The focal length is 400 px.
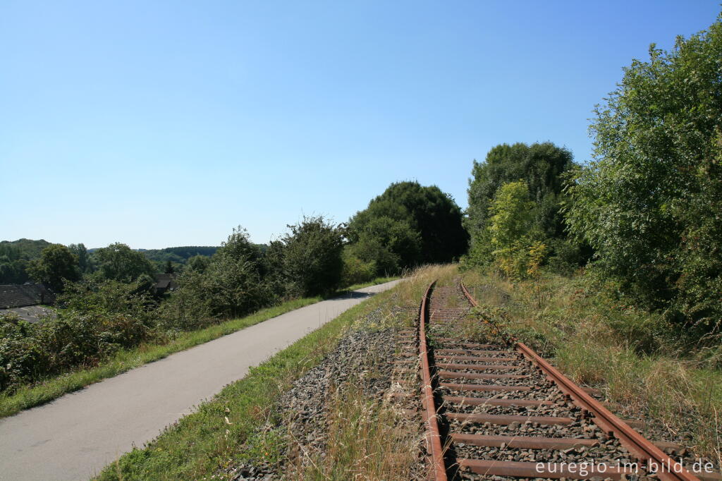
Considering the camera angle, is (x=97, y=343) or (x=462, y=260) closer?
(x=97, y=343)

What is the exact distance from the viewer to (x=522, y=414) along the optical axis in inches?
174

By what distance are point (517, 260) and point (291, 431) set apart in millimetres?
13225

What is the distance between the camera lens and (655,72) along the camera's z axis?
8.70 metres

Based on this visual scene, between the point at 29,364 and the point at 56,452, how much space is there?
14.6ft

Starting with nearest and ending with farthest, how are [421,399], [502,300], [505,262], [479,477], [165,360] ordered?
[479,477] < [421,399] < [165,360] < [502,300] < [505,262]

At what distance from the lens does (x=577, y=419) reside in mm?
4215

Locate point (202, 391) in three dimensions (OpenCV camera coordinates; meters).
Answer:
(-2.74, 2.60, 6.86)

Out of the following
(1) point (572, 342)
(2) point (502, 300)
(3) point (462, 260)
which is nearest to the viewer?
(1) point (572, 342)

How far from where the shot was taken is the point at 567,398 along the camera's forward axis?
4.71 m

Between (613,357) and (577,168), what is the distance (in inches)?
251

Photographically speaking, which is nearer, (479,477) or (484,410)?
(479,477)

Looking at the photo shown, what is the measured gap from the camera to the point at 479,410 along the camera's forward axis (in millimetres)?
4531

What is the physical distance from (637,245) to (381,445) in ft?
24.0

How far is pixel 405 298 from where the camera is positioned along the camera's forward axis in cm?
1525

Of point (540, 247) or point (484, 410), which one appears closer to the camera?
point (484, 410)

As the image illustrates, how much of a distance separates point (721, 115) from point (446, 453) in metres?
8.50

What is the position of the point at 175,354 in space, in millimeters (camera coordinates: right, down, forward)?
(-4572, 2813, 9797)

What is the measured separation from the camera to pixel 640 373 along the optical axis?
5297mm

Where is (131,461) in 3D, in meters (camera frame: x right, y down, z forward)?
(-2.54, 2.44, 4.38)

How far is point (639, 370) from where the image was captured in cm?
546

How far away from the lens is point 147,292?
14.0 m

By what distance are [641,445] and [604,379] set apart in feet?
6.60
